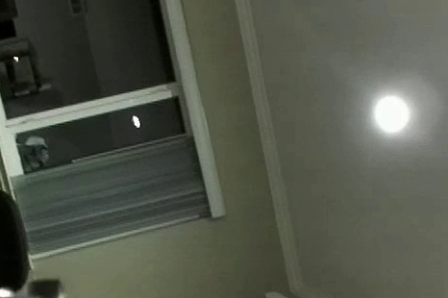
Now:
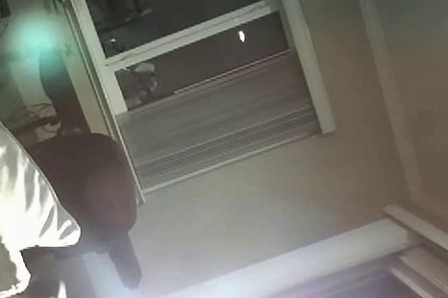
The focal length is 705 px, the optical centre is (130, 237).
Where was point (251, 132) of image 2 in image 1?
[144, 208]
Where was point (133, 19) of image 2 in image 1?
[31, 92]
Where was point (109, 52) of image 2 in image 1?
[10, 114]
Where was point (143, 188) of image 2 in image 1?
[32, 253]
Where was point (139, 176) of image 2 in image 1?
[30, 239]
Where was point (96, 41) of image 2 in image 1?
out of view
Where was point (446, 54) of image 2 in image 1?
[331, 152]
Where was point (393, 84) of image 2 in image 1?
[280, 176]
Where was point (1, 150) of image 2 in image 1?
out of view
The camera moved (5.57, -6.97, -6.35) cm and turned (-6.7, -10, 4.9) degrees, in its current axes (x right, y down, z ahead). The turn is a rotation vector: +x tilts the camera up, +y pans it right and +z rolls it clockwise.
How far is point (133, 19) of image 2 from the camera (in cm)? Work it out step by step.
Match in image 1: (31, 92)
Lens distortion: small
Without the rotation = (31, 92) rotated by (6.7, 10, -4.9) degrees = (138, 10)
Shift in y = 10 − 19 = -9 px, too small to triangulate
Depth by eye ≈ 385.0 cm
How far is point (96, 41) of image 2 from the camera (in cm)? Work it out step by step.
Match in image 1: out of view, so can't triangulate
Depth by eye ≈ 373.4 cm
